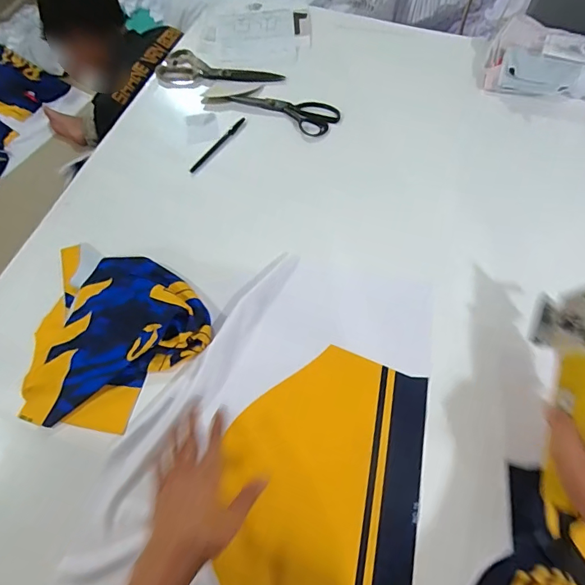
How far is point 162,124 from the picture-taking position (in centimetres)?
77.1

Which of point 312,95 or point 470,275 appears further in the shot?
point 312,95

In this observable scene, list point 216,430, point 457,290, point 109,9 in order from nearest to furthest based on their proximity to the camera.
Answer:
1. point 216,430
2. point 457,290
3. point 109,9

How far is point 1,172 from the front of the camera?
1.862 metres

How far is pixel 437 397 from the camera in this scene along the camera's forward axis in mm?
563

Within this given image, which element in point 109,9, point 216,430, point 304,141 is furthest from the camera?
point 109,9

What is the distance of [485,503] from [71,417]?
527mm

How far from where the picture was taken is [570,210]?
72.7 cm

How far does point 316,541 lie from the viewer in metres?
0.500

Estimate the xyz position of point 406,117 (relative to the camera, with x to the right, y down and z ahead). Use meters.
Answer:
(0.207, -0.317, 0.783)

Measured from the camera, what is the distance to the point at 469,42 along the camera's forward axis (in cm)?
84.8

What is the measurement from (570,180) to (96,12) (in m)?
1.256

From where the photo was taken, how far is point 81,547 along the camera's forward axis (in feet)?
1.669

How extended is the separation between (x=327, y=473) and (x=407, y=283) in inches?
11.36

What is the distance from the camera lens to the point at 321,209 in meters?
0.734

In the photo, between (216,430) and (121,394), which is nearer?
(216,430)

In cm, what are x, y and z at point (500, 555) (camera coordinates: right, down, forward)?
(22.8, 28.8, 47.5)

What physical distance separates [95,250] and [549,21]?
89.0cm

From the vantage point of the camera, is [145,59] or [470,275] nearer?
[470,275]

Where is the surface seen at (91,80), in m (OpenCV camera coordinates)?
(-0.610, -0.646, 1.316)

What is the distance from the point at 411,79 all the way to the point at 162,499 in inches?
31.52

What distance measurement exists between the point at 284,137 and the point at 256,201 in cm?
13.1

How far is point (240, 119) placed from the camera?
78.8 centimetres
